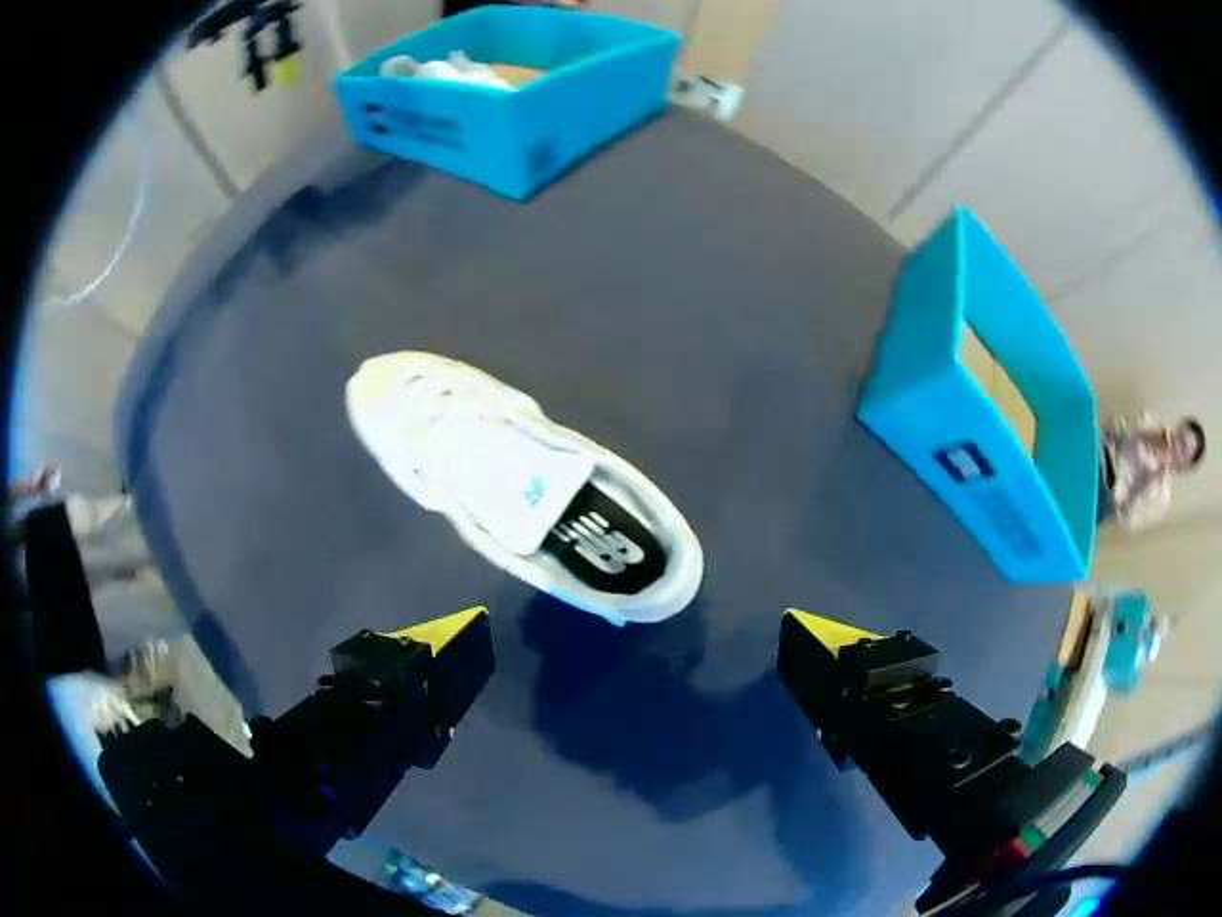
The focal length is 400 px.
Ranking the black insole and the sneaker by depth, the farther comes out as the black insole.
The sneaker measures 9cm across.
